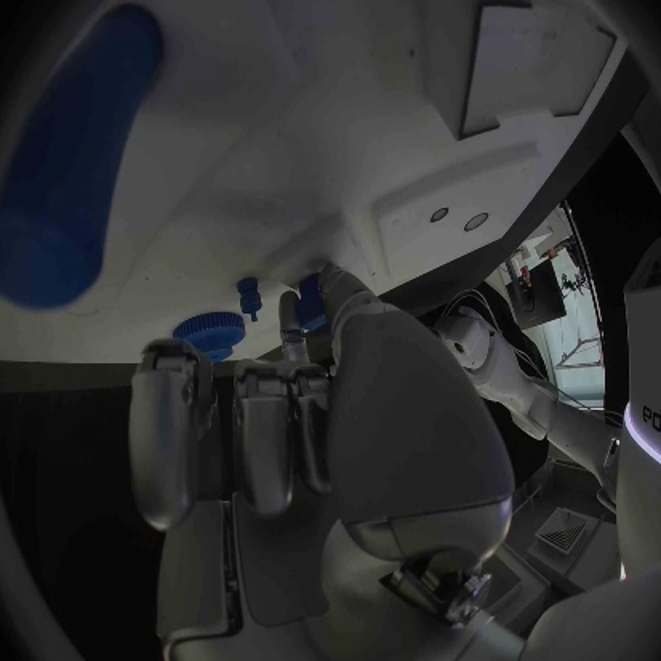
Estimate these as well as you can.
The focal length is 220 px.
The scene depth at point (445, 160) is 9cm.
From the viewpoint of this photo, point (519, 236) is 24cm away.
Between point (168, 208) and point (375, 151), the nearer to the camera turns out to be point (168, 208).
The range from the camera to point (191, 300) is 12cm.
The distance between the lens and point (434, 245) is 17cm.
